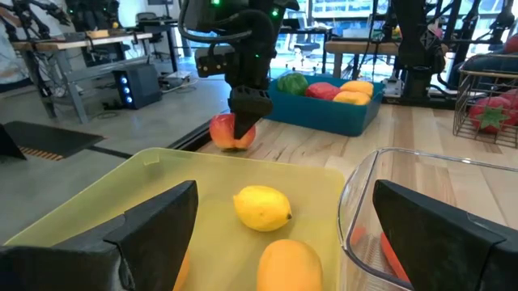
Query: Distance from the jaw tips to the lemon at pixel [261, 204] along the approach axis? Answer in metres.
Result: 0.141 m
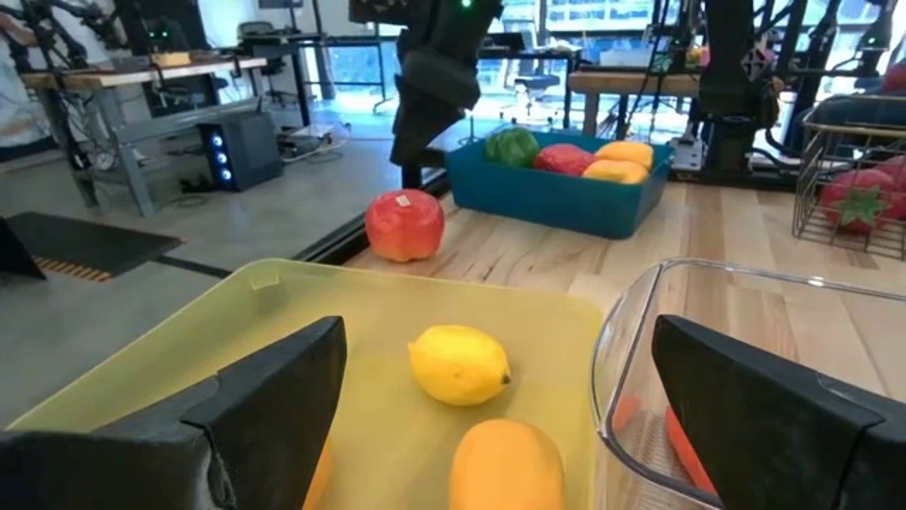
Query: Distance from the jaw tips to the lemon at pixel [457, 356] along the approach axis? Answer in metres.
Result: 0.142 m
